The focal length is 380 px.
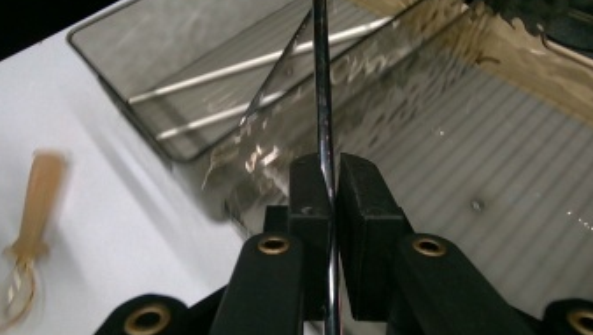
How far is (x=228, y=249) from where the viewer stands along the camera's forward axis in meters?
0.243

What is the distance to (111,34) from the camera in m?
0.276

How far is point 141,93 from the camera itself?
32.0 centimetres

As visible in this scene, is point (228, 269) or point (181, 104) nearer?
point (228, 269)

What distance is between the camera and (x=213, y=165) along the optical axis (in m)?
0.203

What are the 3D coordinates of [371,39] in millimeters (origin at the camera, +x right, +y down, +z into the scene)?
(46, -79, 234)

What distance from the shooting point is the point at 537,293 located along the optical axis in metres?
0.212

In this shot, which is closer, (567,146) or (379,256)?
(379,256)

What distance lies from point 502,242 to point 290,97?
153mm

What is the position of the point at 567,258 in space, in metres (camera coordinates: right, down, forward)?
(0.155, 0.052, 0.221)

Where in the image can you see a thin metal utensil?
(320, 58)

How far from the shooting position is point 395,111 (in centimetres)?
25.7

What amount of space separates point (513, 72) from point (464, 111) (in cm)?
5.8

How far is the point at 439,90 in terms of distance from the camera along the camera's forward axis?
291 mm

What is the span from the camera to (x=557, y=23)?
0.261m

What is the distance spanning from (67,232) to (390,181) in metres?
0.223

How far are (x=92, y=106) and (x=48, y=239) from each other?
12.2 centimetres

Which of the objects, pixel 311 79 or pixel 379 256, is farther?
pixel 311 79
